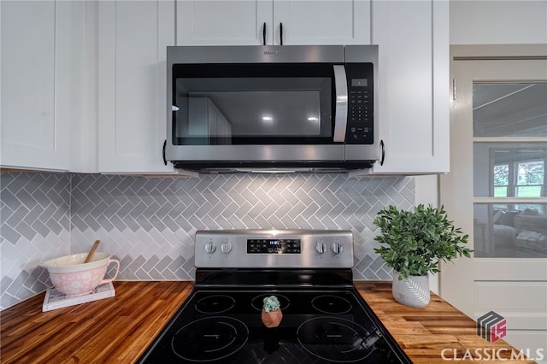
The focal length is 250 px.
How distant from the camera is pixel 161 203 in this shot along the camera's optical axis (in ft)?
4.30

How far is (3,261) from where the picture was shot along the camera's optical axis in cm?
99

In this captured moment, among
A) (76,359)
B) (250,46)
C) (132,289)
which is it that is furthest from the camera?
(132,289)

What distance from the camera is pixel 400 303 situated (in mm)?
1025

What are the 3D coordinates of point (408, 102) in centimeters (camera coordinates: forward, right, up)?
(100, 54, 31)

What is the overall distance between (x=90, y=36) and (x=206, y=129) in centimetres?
63

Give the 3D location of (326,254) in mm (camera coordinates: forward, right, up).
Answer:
(1199, 249, -343)

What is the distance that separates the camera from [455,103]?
139 centimetres

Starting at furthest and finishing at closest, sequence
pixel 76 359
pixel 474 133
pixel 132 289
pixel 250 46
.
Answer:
pixel 474 133 → pixel 132 289 → pixel 250 46 → pixel 76 359

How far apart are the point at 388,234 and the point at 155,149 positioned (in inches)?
39.9

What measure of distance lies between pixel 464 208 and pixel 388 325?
91cm

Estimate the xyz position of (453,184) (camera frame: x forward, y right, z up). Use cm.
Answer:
(139, 99, -2)

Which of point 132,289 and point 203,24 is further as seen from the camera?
point 132,289

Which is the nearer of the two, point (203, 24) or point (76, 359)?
point (76, 359)

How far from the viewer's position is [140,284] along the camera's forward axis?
1.26 m

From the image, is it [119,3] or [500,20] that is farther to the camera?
[500,20]

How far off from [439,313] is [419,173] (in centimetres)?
55

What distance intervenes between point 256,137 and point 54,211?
107 cm

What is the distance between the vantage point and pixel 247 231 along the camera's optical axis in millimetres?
1227

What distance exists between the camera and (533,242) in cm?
141

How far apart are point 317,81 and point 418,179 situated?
0.83m

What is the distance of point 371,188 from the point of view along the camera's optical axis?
1299 millimetres

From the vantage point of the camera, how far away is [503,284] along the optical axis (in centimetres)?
139
